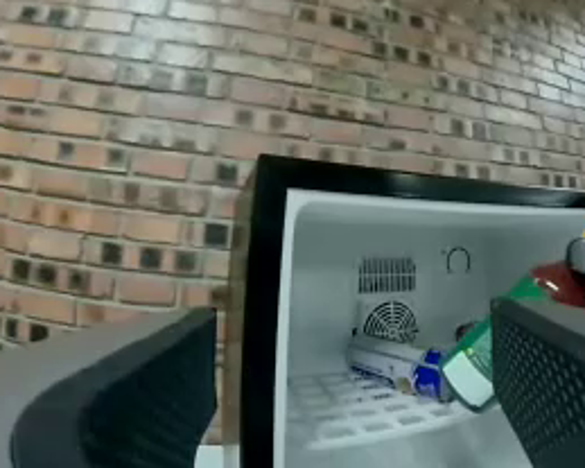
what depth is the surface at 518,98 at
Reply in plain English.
The surface at 518,98 sits 86.3 centimeters from the camera.

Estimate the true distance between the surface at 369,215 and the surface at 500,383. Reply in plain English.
The distance separating the surface at 369,215 and the surface at 500,383 is roughly 22.6 centimeters.

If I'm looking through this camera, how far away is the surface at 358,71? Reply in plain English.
In camera coordinates, the surface at 358,71 has a depth of 76.6 centimeters.

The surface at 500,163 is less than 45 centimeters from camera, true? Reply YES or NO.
NO.

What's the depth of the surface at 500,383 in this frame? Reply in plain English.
The estimated depth of the surface at 500,383 from the camera is 8.7 centimeters.

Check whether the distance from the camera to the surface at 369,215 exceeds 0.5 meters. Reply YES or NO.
NO.

